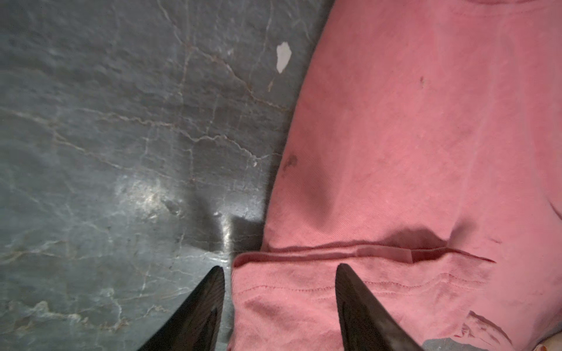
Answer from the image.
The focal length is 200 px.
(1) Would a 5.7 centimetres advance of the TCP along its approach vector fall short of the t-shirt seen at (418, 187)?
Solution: No
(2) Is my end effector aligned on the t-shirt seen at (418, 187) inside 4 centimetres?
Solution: No
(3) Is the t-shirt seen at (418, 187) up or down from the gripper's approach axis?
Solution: Up
